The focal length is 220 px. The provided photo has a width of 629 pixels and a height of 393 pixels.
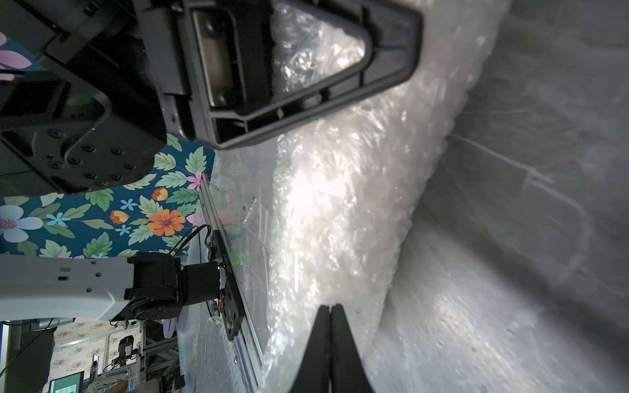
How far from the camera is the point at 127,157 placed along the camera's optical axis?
16.0 centimetres

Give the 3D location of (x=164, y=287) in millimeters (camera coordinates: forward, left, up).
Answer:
(340, 246, -138)

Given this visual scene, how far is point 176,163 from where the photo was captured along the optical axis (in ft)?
2.043

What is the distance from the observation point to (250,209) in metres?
0.363

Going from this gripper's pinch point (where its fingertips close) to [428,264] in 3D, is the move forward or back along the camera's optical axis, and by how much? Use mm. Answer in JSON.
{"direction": "forward", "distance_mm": 44}

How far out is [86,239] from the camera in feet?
1.979

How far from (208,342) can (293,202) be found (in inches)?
22.11

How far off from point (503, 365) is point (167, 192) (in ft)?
2.542

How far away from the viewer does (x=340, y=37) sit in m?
0.070

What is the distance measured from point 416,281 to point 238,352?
35.5 centimetres

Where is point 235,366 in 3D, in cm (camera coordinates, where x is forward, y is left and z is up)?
(36.7, 14.6, -27.2)

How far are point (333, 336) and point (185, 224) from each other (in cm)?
79.2

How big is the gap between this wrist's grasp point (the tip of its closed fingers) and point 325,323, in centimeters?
0.8

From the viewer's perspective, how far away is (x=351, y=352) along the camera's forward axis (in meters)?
0.073

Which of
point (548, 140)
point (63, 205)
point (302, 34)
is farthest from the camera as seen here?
point (63, 205)

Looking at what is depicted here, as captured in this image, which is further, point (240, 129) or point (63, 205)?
point (63, 205)

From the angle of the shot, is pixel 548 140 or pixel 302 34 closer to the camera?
pixel 302 34

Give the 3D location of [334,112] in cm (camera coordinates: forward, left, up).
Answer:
(7.7, -0.4, 2.6)

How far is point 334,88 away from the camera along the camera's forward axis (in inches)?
2.88

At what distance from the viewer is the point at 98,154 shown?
15.1 centimetres

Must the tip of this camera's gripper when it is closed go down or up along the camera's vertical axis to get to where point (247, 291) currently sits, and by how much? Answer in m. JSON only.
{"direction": "down", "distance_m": 0.099}

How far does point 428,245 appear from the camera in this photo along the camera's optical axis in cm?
13.9

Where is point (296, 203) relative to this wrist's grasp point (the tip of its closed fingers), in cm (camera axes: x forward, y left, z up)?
(0.4, 1.2, 4.6)

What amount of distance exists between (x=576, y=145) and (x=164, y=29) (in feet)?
0.561

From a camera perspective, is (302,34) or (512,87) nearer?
(302,34)

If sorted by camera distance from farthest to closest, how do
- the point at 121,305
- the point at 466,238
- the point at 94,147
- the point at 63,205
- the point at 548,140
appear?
the point at 63,205
the point at 121,305
the point at 94,147
the point at 466,238
the point at 548,140

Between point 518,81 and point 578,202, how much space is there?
5.9cm
